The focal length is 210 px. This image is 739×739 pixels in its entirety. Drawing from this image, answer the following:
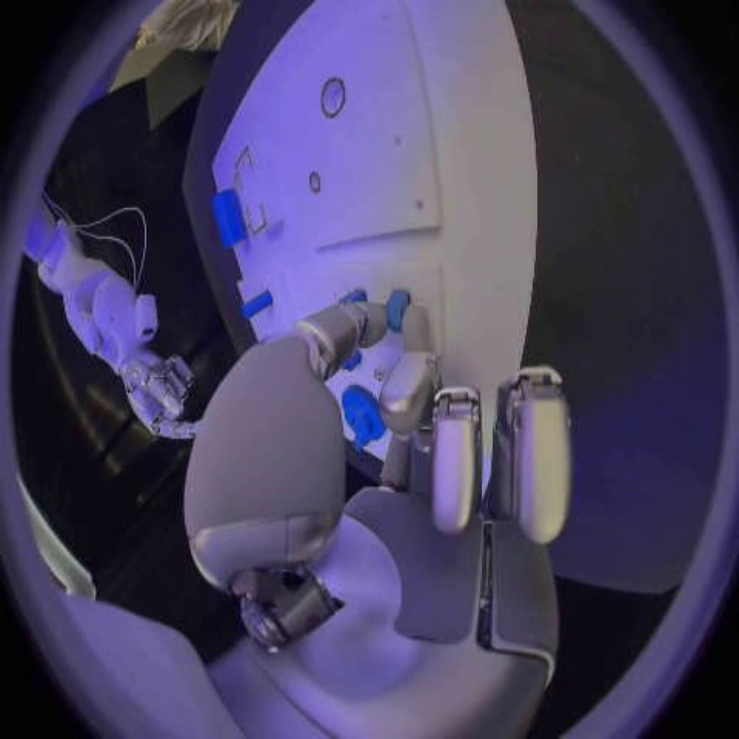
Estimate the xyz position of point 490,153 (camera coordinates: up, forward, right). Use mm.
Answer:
(85, 72, 58)

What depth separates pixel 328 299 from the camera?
0.183 m

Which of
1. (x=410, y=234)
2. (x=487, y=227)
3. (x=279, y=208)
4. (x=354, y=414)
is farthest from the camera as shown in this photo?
(x=354, y=414)

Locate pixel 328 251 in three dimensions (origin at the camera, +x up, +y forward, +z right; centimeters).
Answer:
(7.8, 16.1, -3.6)

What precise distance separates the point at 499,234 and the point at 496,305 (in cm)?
3.3

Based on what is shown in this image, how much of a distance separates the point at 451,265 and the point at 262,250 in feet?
0.723

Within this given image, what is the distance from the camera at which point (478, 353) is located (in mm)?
127

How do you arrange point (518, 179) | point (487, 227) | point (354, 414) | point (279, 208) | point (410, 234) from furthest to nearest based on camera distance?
point (354, 414) → point (279, 208) → point (410, 234) → point (487, 227) → point (518, 179)

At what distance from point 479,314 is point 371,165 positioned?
0.097m

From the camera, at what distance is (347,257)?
15.2 cm

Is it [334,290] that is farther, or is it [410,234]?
[334,290]

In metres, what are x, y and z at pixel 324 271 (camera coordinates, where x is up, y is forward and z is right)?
(0.069, 0.174, -0.042)

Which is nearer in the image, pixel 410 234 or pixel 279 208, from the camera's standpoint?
pixel 410 234

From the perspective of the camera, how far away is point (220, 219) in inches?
7.74

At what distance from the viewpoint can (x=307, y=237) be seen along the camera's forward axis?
6.57 inches

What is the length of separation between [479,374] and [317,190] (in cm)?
15.9

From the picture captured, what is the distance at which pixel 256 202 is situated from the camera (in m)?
0.161

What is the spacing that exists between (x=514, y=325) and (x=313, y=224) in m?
0.156

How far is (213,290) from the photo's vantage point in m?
0.473

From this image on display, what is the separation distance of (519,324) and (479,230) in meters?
0.048

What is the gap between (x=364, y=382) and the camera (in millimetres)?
221

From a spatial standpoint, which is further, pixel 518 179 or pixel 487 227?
pixel 487 227

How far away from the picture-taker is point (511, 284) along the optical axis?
9.6 cm
